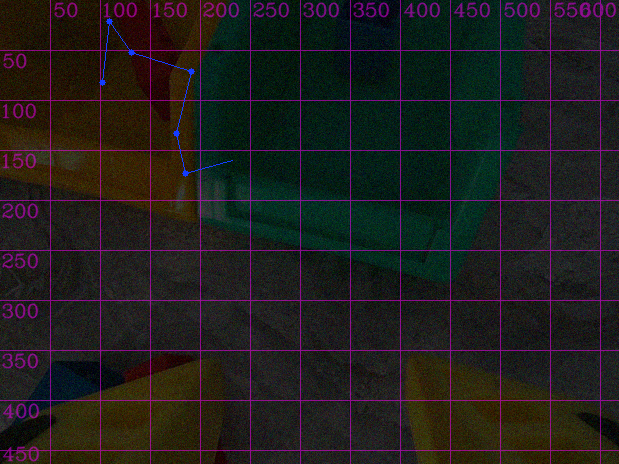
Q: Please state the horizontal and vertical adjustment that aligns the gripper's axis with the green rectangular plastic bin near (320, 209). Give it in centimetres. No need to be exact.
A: right 0 centimetres / up 1 centimetre
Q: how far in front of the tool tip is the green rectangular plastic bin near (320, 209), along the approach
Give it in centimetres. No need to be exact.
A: 8 centimetres
